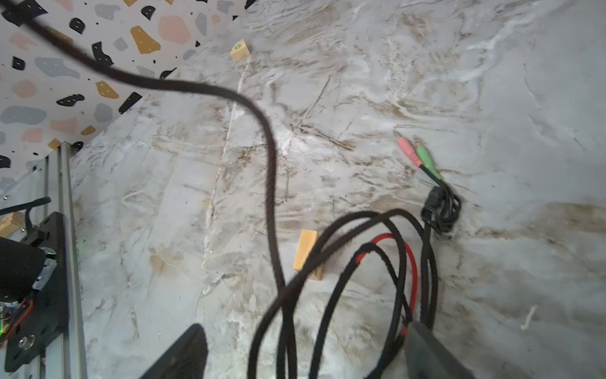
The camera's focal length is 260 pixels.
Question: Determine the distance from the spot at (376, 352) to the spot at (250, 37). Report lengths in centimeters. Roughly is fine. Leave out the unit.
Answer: 49

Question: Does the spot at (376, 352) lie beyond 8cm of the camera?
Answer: Yes.

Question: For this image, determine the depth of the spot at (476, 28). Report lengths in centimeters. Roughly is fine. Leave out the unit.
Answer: 29

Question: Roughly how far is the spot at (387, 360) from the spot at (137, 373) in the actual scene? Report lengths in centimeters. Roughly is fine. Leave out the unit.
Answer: 22

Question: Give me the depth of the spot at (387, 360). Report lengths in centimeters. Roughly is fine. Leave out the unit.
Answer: 17

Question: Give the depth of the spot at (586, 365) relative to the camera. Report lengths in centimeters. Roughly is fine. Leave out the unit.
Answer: 14

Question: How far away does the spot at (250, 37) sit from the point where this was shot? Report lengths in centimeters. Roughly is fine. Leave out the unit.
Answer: 47

